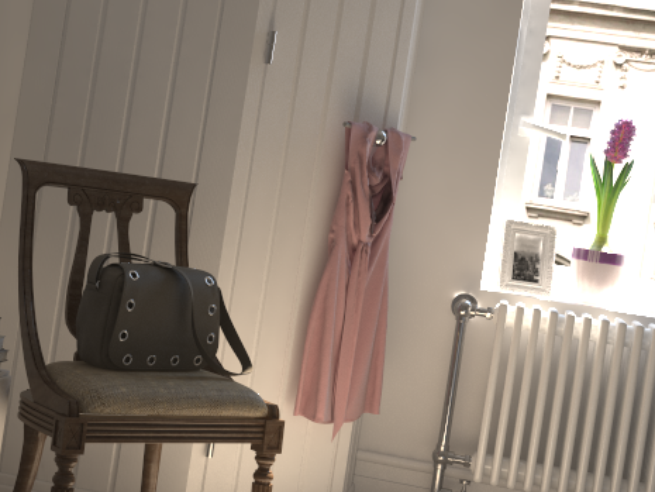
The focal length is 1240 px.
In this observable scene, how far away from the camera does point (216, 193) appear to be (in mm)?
3191

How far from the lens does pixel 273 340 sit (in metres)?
3.33

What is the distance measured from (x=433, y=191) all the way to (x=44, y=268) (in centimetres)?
120

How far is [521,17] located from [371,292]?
1.05 meters

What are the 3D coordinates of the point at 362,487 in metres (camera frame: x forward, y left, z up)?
(3.80, -0.10, -0.72)

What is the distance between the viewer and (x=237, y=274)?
10.6 ft

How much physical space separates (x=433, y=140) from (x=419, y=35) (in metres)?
0.32

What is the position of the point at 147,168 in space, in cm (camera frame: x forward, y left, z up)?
(322, 47, 20)

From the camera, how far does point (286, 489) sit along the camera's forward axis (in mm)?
3417

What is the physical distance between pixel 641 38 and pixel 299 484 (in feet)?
5.72

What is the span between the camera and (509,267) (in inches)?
149

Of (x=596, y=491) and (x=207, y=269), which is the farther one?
(x=596, y=491)

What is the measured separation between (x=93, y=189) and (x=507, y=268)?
1415 millimetres

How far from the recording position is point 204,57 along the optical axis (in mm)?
3187

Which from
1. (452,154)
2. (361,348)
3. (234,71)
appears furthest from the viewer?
(452,154)

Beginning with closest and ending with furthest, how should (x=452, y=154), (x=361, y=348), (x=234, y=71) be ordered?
(x=234, y=71) → (x=361, y=348) → (x=452, y=154)

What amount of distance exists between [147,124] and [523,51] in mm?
1352

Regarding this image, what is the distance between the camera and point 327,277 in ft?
10.9

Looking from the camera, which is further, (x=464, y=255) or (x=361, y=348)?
(x=464, y=255)

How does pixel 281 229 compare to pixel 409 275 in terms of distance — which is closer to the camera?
pixel 281 229

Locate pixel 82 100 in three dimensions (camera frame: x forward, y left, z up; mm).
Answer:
(3236, 645, 382)

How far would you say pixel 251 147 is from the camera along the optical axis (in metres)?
3.21

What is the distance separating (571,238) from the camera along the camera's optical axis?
396 cm
